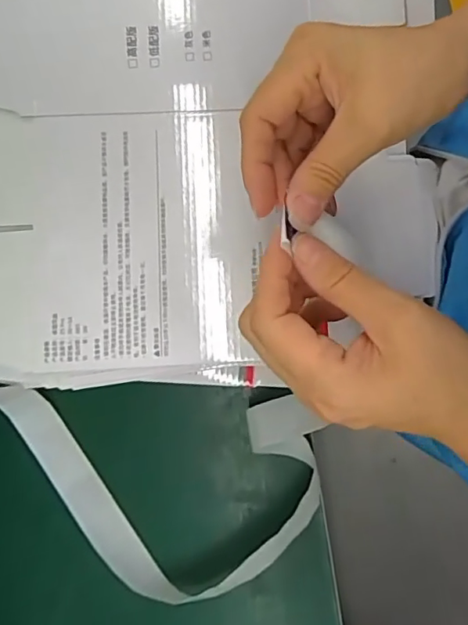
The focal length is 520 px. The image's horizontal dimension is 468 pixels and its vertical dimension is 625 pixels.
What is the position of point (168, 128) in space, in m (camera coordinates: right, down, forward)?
(-0.043, -0.121, 0.326)

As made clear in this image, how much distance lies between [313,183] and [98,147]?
16.5 cm

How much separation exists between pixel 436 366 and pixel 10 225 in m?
0.267

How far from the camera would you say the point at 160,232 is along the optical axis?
13.15 inches

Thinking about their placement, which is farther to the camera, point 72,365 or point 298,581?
point 298,581

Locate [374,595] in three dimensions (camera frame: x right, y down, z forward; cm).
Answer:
(29.9, 56.5, 123.9)

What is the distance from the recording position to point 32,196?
33.5cm

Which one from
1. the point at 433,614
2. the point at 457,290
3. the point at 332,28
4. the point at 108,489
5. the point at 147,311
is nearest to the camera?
the point at 332,28

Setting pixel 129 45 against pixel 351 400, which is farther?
pixel 129 45

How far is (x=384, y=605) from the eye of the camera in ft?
4.020

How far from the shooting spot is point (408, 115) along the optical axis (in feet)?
0.688

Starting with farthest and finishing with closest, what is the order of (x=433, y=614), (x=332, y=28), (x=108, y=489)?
(x=433, y=614), (x=108, y=489), (x=332, y=28)

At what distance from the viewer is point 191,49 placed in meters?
0.317

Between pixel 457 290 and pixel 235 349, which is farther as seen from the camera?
pixel 235 349

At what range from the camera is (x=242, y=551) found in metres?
0.489

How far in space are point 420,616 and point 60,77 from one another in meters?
1.253

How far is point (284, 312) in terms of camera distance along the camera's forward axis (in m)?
0.227

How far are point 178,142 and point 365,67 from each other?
0.153 meters

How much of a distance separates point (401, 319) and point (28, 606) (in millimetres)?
469

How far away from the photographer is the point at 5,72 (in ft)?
1.041

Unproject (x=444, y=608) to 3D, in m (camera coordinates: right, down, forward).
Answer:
(0.435, 0.578, 1.205)

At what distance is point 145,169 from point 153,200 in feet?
0.070

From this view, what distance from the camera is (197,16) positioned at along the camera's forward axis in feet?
1.034
